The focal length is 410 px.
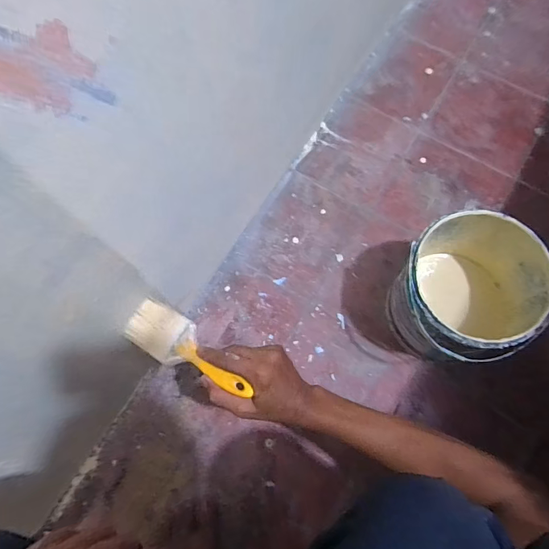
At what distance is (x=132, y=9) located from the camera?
1.038 ft

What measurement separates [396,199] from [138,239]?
46.3 centimetres

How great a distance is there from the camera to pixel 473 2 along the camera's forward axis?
83.5 cm

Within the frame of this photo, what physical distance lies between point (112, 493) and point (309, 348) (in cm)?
36.0

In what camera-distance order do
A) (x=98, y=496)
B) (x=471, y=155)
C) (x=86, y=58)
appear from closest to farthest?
(x=86, y=58)
(x=98, y=496)
(x=471, y=155)

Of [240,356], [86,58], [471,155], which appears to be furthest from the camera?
[471,155]

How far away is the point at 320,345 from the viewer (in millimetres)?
660

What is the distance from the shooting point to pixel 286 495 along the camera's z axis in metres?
0.60

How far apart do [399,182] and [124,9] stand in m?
0.54

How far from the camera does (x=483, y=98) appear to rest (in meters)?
0.77

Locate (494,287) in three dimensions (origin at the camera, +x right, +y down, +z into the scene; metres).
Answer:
(0.357, 0.020, 0.637)

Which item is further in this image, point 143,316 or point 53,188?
point 143,316

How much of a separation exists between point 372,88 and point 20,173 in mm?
684

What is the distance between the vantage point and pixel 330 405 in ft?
1.50

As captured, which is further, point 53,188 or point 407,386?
point 407,386

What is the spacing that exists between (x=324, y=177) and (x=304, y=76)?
0.17 m

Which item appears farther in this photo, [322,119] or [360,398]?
[322,119]

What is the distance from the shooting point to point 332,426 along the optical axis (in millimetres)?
439

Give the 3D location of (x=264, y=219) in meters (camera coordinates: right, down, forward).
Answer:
(-0.015, -0.097, 0.735)

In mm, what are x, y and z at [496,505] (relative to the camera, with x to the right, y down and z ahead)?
(197, 205, 341)

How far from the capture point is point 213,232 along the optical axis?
0.63 meters

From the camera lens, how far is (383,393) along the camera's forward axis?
24.64 inches

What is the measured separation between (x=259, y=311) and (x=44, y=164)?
0.42 meters
